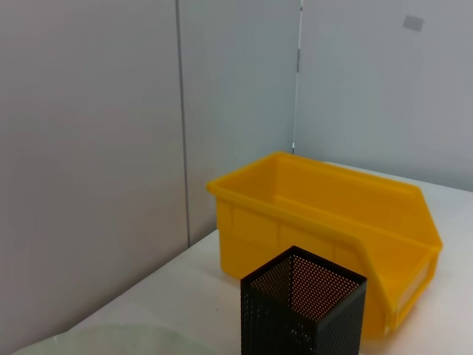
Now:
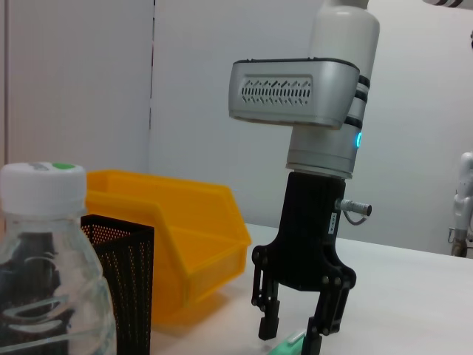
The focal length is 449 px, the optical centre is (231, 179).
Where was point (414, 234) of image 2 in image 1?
out of view
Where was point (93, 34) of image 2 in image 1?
out of view
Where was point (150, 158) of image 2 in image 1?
[297, 104]
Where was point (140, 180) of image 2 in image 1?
[314, 169]
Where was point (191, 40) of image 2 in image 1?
out of view
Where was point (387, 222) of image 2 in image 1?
out of view
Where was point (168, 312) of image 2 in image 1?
[365, 333]
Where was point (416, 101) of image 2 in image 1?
out of view
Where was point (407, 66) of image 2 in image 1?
out of view
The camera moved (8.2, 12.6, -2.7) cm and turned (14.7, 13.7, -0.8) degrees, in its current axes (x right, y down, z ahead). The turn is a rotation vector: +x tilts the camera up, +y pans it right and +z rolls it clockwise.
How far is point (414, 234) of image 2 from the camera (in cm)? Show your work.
In image 1: out of view, so can't triangulate
Depth ≈ 246.3 cm
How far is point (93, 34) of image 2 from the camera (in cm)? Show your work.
In image 1: out of view, so can't triangulate
Depth ≈ 69.3 cm
